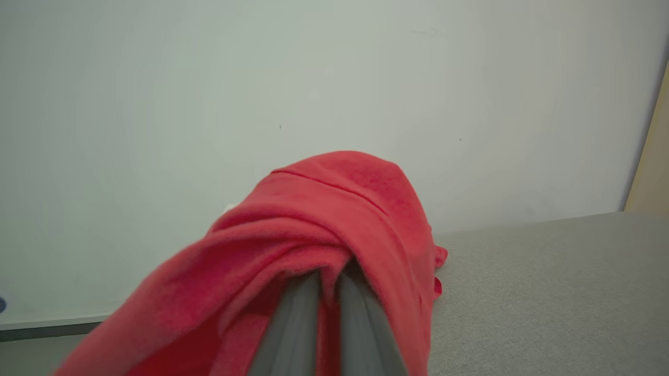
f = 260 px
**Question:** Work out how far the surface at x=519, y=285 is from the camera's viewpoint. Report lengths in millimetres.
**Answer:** 379

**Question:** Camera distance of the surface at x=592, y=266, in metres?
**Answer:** 0.409

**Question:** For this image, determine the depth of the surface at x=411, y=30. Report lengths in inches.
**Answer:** 26.0

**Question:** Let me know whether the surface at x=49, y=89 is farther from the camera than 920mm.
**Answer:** no

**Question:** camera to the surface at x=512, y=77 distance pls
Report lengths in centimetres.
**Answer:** 74.7

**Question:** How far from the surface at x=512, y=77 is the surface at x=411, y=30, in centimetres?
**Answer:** 35.4

